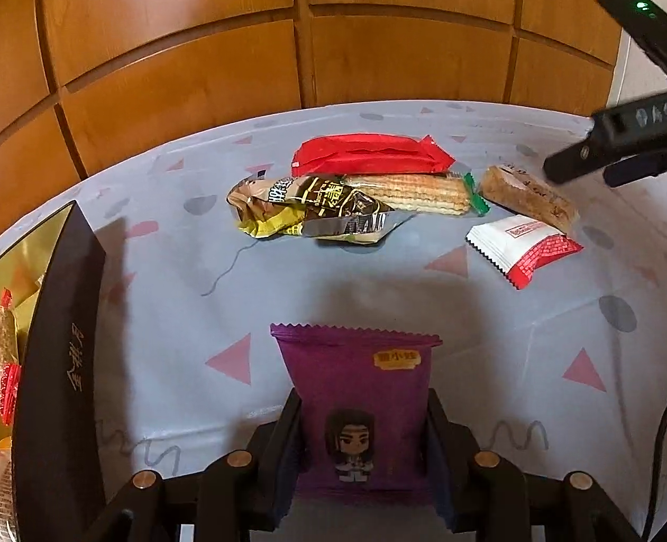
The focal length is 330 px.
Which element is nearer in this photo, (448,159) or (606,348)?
(606,348)

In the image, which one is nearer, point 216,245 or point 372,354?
point 372,354

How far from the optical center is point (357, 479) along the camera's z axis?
0.291 ft

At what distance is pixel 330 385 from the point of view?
0.096 meters

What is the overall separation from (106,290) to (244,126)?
0.947 feet

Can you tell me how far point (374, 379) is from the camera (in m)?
0.094

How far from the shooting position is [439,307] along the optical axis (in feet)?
0.505

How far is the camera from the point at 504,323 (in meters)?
0.144

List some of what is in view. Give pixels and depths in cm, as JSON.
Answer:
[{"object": "white-and-red packet", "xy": [525, 248], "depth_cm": 16.1}, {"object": "brown bar", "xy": [528, 199], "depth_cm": 20.0}, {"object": "wafer bar", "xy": [412, 193], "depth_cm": 21.2}, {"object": "pale cloth", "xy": [475, 343], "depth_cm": 13.7}, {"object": "purple snack packet", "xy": [362, 396], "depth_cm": 9.3}, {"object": "dark gold packet", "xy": [314, 200], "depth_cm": 17.8}]

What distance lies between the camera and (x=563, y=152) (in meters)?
0.151

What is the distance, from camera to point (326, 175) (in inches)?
7.88

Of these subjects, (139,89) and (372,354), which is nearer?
(372,354)

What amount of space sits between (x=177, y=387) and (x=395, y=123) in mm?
357

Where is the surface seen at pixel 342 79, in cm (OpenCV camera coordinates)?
(0.7, -29.9, 44.1)

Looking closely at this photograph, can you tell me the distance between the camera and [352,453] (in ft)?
0.295

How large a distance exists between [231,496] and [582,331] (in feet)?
0.580

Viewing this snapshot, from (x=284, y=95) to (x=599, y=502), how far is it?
525 mm

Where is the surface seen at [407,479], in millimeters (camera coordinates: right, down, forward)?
(23, 67, 87)
